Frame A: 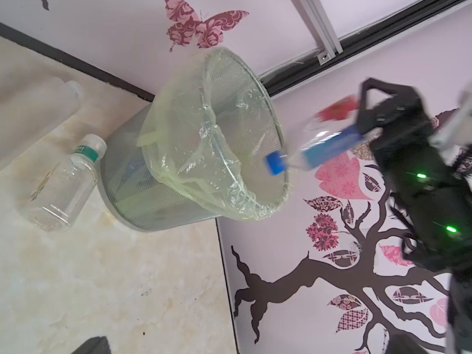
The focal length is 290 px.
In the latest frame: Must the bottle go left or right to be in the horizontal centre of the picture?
right
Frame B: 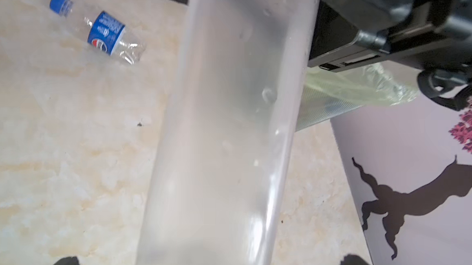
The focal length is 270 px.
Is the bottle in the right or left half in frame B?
left
